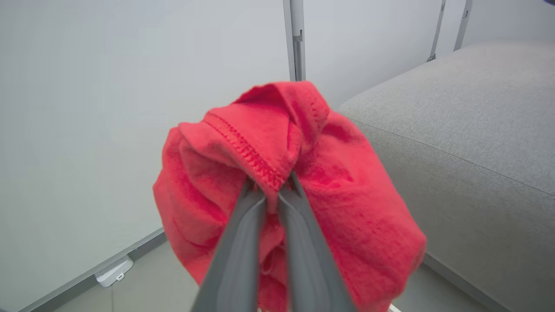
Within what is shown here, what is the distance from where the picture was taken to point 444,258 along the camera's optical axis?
0.388 meters

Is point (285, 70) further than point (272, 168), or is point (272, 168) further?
point (285, 70)

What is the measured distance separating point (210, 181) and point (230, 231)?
1.52 inches

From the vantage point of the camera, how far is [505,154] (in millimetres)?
307

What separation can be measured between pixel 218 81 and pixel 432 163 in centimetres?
52.0

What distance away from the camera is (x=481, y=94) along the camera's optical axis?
42.8 centimetres

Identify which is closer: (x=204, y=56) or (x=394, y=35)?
(x=204, y=56)

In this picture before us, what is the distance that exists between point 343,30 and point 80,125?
2.761 feet

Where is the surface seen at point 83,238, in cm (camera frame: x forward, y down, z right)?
(50.6, 22.5, -48.6)

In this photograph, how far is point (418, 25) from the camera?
110.0cm

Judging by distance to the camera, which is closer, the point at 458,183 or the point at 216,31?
the point at 458,183

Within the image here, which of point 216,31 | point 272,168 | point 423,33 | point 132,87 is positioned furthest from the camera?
point 423,33

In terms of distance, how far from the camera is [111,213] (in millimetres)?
527

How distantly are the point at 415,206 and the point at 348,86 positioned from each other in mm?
656

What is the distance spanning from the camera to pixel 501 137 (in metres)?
0.326

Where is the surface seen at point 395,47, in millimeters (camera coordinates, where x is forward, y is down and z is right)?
(1041, -511, 586)

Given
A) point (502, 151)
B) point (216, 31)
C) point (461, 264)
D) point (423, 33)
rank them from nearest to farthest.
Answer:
point (502, 151), point (461, 264), point (216, 31), point (423, 33)

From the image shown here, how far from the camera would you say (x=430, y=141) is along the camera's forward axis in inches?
14.70

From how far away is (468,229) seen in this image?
0.333 meters

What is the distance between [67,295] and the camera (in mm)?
555

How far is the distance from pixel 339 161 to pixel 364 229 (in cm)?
3.1

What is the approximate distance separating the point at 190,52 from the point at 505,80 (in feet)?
2.419

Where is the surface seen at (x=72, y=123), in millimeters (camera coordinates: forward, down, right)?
(415, -52, -419)
